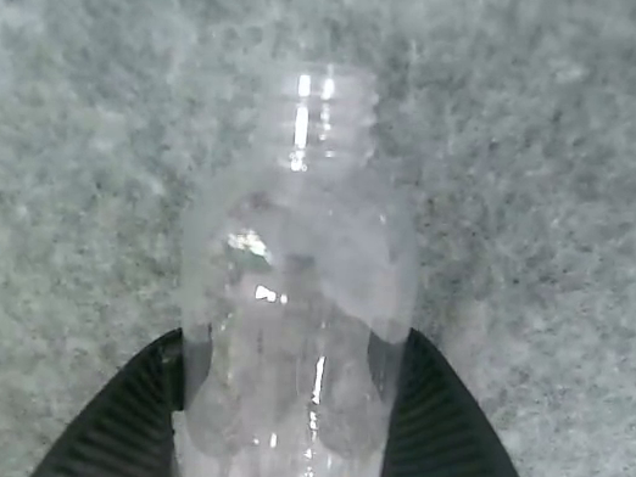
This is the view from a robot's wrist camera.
- Report the depth value at the spot at (584, 280). Measure in inches.
= 5.2
- Which is closest to the camera between the spot at (284, 166) and the spot at (149, 327)?
= spot at (284, 166)
- What distance is the spot at (171, 107) from the camera at in inches?
= 4.5
- How far away from the viewer does the spot at (73, 324) sit in inches?
= 5.1
- i need the depth for the spot at (179, 297)
Measure in inches.
= 4.8
- Please compute the straight-line distance between the spot at (149, 327) and the spot at (430, 363). Measure in inches.
= 2.6
- Give me the depth of the spot at (430, 363). Measure in inches.
= 4.5
